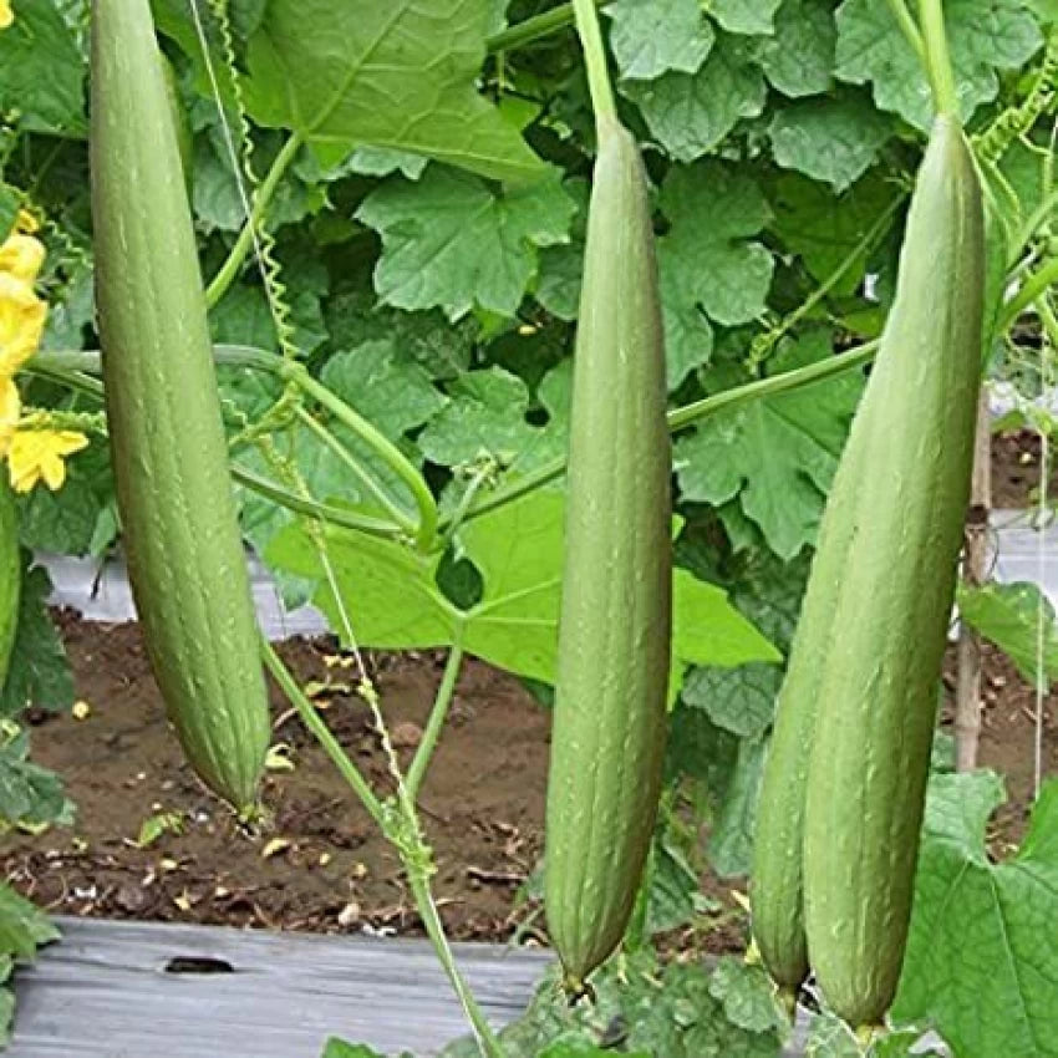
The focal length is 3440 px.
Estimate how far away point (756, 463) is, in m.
2.30
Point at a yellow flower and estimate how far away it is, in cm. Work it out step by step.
Location: (42, 457)
Edge pixels: (11, 474), (82, 433)
Size in the image = sqrt((82 - 11)^2 + (474 - 433)^2) = 82 px
Real size: about 3.9 cm
Distance = focal length * real size / size in the image = 3440 * 3.9 / 82 = 163.6 cm
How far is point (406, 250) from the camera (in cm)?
214.7
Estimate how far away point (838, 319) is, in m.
2.34
